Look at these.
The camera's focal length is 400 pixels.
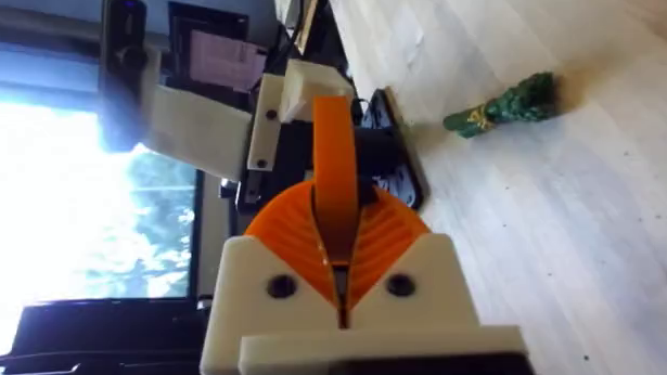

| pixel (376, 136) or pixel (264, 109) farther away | pixel (376, 136) |
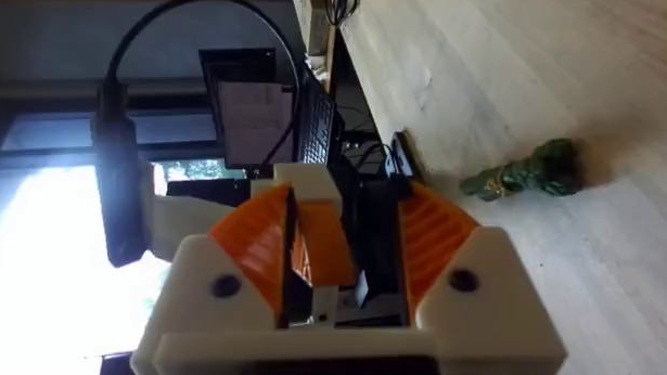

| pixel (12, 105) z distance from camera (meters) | 3.104 |
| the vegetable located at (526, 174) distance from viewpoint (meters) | 0.247 |
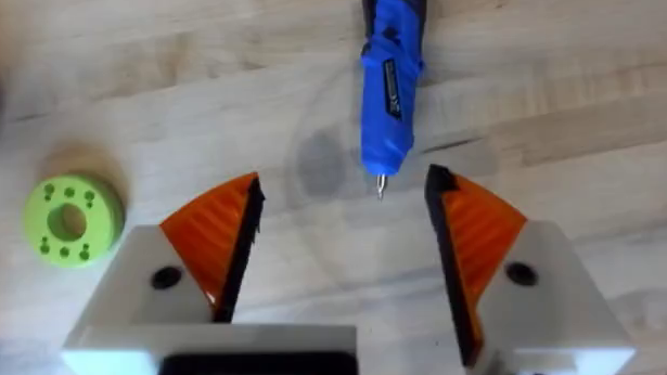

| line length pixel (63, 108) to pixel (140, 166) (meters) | 0.099 |
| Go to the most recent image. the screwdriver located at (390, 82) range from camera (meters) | 0.359 |
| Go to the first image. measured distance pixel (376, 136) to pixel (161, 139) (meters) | 0.260 |
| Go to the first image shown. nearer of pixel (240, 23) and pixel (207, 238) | pixel (240, 23) |
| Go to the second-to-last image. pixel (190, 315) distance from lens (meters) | 0.109 |
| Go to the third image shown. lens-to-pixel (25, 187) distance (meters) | 0.413 |
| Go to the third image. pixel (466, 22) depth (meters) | 0.394 |
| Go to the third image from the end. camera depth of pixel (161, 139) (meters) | 0.340 |
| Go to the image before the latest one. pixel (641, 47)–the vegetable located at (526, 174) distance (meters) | 0.087 |
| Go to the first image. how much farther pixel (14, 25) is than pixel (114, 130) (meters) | 2.583 |
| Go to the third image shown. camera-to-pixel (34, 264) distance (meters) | 0.418 |
